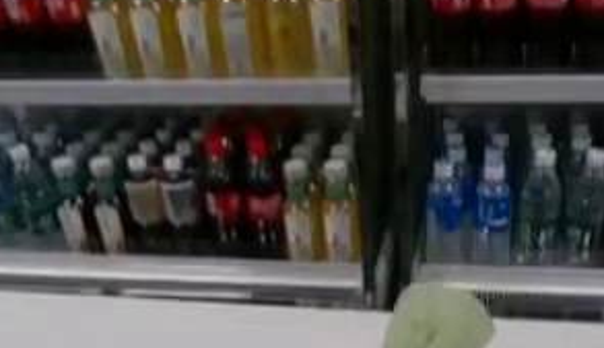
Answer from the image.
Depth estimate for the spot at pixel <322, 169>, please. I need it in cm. approximately 119.1 centimeters
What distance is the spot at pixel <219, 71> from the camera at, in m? approximately 1.142 meters
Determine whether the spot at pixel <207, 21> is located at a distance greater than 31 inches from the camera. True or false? true
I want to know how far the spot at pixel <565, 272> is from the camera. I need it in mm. approximately 1069 millimeters
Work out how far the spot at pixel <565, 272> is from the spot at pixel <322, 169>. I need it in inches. approximately 17.5 inches
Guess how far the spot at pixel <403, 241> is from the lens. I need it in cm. approximately 113.6 centimeters
